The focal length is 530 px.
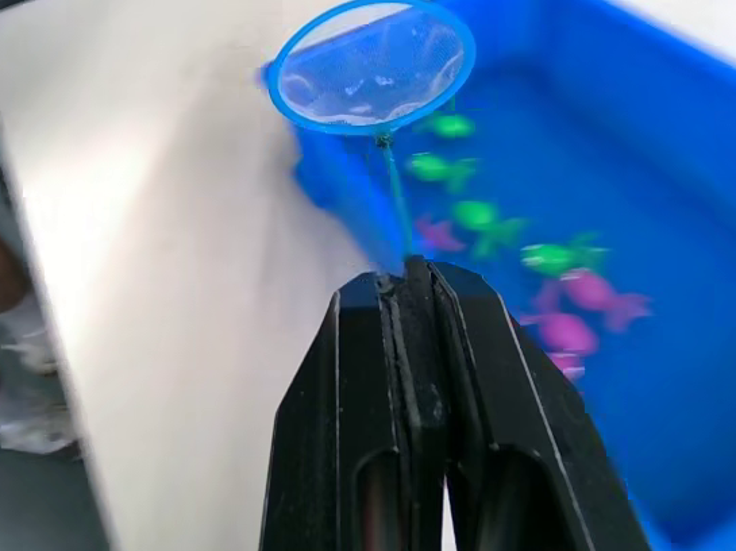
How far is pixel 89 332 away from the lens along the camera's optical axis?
0.296 m

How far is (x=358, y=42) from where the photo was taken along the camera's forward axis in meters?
0.199

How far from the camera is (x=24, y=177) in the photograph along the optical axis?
1.262 feet

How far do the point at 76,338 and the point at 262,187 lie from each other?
0.143 meters

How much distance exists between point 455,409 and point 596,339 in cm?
19.9

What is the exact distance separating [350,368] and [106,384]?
0.254m

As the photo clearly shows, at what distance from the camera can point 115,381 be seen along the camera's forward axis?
0.908ft

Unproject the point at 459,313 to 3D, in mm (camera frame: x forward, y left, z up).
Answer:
(72, -12, -5)

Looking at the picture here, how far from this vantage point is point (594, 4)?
0.996 ft

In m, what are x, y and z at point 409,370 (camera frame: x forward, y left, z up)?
(0.068, -0.005, -0.012)

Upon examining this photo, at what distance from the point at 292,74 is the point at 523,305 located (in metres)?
0.147

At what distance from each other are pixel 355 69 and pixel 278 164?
6.76 inches

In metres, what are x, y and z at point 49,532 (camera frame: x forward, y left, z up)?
(0.373, 0.222, -0.179)

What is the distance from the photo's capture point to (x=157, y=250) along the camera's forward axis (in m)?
0.329

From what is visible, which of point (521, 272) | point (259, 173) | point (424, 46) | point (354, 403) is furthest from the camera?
point (259, 173)

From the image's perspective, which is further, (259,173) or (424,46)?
(259,173)

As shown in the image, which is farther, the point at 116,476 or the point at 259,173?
the point at 259,173

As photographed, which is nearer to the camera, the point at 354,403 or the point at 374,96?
the point at 354,403

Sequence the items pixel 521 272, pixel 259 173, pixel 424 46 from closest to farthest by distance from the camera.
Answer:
1. pixel 424 46
2. pixel 521 272
3. pixel 259 173

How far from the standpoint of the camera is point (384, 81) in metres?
0.194

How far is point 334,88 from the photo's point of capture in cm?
19.9

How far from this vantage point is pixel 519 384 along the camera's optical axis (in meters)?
0.063

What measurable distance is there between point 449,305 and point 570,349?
18.4 cm
